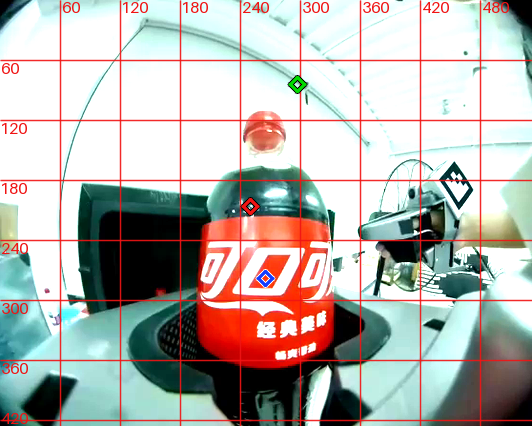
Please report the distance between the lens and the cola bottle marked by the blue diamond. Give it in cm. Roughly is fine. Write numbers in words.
five centimetres
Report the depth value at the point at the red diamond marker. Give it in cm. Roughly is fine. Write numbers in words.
six centimetres
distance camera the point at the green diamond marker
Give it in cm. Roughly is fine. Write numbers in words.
one hundred twenty-three centimetres
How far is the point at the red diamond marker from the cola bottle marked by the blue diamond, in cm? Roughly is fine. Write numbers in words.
three centimetres
